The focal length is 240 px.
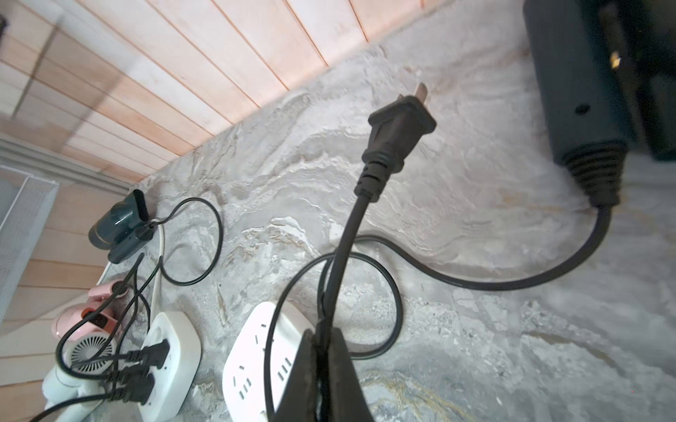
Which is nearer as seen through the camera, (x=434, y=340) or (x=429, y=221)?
(x=434, y=340)

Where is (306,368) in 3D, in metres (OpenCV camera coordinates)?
(-0.005, 0.046, 0.072)

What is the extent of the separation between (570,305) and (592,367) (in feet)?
0.093

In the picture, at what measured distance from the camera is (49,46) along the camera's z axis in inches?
13.92

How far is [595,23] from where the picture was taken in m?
0.142

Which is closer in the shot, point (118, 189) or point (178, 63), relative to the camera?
point (178, 63)

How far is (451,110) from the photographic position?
206 millimetres

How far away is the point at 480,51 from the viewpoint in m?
0.207

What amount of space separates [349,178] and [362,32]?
199 mm

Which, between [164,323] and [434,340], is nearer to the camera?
[434,340]

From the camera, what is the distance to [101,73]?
1.278 feet

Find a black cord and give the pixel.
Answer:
(348,233)

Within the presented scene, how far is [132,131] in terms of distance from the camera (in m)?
0.510

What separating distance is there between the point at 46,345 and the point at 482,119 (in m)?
0.937

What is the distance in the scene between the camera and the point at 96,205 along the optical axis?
0.661 metres

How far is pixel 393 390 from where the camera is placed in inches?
6.77

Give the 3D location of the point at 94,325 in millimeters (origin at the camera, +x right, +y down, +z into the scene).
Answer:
(-412, 198, 424)

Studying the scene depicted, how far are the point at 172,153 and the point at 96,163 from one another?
0.240 metres
